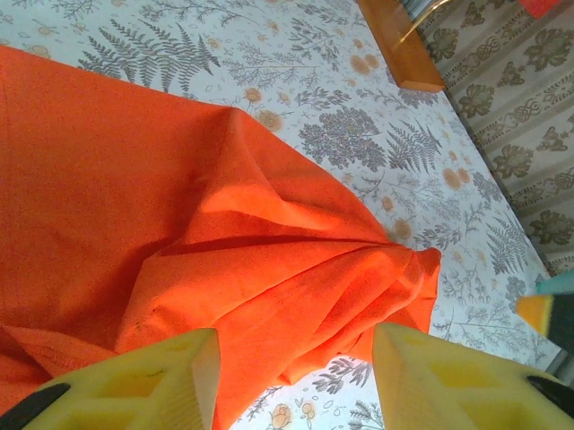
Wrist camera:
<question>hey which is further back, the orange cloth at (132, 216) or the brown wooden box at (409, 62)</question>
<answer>That's the brown wooden box.</answer>
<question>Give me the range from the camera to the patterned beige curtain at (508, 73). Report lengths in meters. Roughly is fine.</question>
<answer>About 0.64 m from the camera.</answer>
